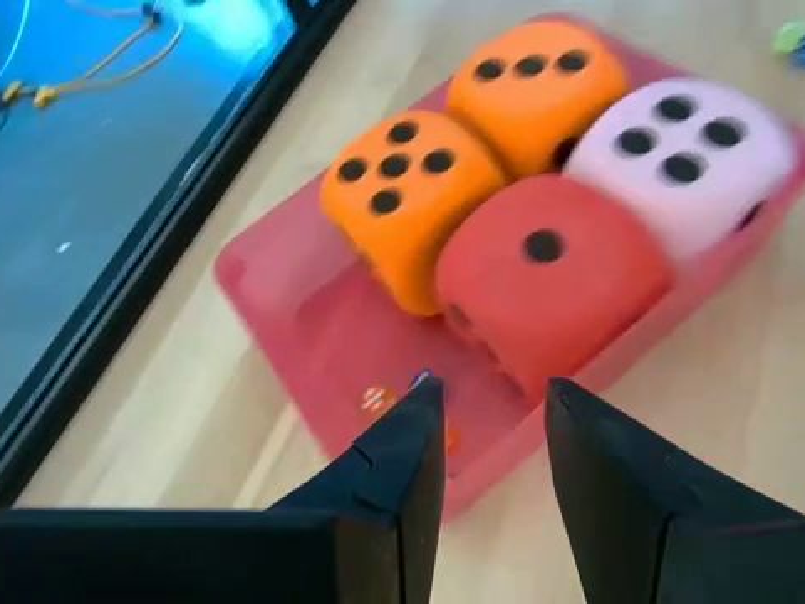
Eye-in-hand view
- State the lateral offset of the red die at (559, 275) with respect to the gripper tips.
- 4.0 cm right.
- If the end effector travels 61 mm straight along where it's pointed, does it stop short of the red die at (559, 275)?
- yes
